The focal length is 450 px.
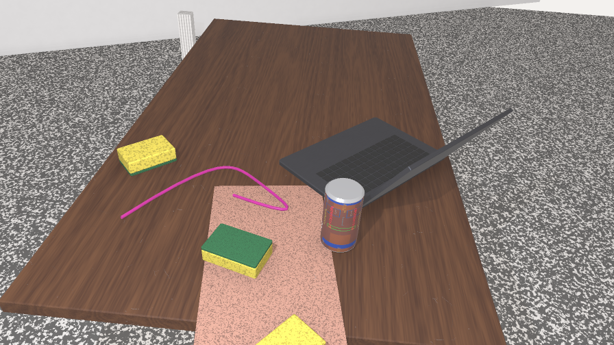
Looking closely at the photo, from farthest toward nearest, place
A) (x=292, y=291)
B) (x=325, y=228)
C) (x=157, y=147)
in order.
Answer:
1. (x=157, y=147)
2. (x=325, y=228)
3. (x=292, y=291)

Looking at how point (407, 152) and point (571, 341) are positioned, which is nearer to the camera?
point (407, 152)

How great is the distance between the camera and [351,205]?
737 millimetres

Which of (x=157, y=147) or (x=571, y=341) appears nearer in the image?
(x=157, y=147)

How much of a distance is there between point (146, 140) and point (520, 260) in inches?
62.39

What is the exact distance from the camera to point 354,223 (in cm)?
76.8

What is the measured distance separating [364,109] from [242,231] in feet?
1.95

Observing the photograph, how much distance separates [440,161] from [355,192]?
0.38 m

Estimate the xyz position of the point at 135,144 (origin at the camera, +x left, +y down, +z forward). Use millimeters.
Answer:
(373, -62, 986)

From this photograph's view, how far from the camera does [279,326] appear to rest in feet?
2.12

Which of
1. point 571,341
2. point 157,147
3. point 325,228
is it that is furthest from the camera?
point 571,341

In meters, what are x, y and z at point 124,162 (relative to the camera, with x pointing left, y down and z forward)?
(0.383, -0.021, 0.953)

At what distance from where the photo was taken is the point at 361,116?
47.56 inches

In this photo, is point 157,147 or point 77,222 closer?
point 77,222

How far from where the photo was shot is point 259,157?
103.0 cm

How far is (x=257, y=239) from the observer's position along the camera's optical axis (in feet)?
2.55

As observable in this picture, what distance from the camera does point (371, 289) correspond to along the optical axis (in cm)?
74.4

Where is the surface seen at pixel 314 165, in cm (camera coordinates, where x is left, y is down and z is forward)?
(-1.6, -1.4, 99.5)

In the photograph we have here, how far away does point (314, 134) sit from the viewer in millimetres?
1123

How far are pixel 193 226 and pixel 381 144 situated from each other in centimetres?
48.3

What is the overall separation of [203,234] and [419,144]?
56.1 cm

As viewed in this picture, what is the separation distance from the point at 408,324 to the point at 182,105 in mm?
812

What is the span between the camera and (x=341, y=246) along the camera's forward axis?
79.2 cm
